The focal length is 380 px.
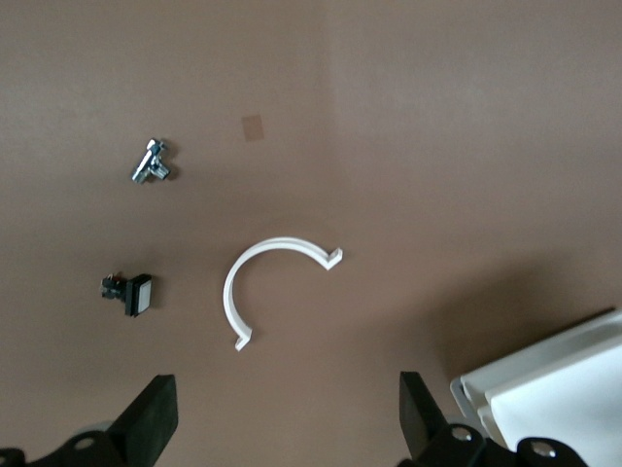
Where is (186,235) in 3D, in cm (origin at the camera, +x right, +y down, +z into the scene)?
(-16.9, -0.2, 49.8)

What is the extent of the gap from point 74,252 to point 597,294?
2.380 ft

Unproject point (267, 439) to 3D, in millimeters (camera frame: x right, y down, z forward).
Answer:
(-73, 317, 589)

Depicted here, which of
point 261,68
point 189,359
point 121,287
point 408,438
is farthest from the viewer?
point 189,359

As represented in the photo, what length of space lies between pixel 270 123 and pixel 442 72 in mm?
215

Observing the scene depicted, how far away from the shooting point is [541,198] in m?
0.489

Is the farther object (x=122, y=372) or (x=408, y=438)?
(x=122, y=372)

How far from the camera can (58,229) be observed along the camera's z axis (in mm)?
494

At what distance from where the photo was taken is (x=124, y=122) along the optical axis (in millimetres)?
458

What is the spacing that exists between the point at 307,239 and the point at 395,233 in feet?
0.382

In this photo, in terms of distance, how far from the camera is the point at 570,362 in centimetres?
50.6

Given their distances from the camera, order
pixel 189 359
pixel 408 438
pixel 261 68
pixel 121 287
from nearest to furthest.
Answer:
pixel 408 438 < pixel 261 68 < pixel 121 287 < pixel 189 359

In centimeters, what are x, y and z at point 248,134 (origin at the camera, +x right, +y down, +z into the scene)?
(-8.1, -12.7, 46.4)

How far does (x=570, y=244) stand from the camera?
0.507 metres

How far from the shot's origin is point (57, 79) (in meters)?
0.444

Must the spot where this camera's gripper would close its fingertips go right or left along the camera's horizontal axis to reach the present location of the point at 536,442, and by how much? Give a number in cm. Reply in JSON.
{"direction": "right", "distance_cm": 6.9}

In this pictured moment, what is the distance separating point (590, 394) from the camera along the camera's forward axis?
47.0 centimetres

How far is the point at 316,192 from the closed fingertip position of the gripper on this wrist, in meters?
0.342

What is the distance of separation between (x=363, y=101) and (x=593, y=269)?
0.391 metres

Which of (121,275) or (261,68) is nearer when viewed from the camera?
(261,68)

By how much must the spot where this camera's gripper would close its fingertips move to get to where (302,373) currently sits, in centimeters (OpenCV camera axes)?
(-0.6, 13.8, 39.3)

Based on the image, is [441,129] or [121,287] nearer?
[441,129]

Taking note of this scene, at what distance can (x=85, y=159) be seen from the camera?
0.470m

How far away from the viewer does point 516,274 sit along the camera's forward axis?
0.518 metres

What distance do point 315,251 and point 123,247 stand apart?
0.842 ft

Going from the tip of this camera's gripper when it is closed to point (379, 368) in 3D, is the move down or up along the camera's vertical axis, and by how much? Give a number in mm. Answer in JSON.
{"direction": "down", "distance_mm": 131}

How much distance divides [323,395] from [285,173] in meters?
0.336
